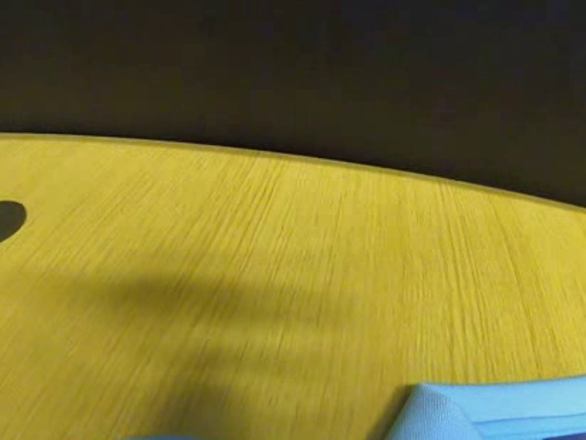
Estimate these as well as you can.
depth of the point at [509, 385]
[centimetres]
16.9

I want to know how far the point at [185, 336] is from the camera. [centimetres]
18.9

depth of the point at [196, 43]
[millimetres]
253

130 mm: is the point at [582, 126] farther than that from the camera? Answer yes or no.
Yes.

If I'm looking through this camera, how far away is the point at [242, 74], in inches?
10.6

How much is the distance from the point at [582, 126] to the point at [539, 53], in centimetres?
6.5

